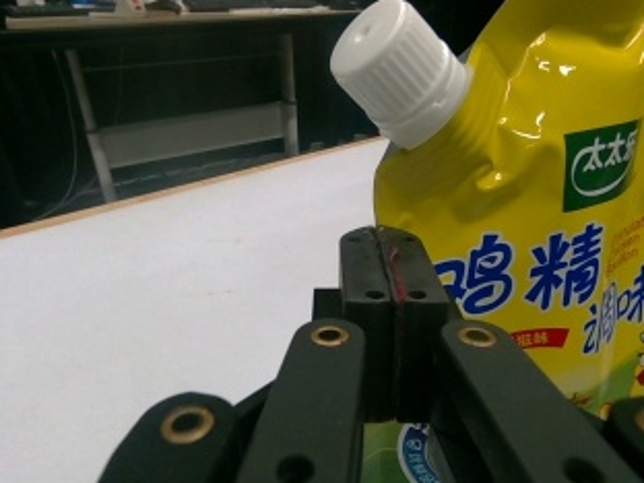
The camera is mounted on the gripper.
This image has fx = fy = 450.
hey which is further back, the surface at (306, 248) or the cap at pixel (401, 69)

The surface at (306, 248) lies farther out.

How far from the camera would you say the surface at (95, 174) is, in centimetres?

Looks like 159.2 centimetres.

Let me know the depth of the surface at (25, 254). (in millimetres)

I'd say 374 millimetres.

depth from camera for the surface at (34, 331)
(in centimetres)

Its depth is about 29.6 centimetres.

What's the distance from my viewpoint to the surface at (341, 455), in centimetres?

Close to 4.8 centimetres.

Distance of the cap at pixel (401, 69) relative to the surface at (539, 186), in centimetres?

Roughly 4.2 centimetres.

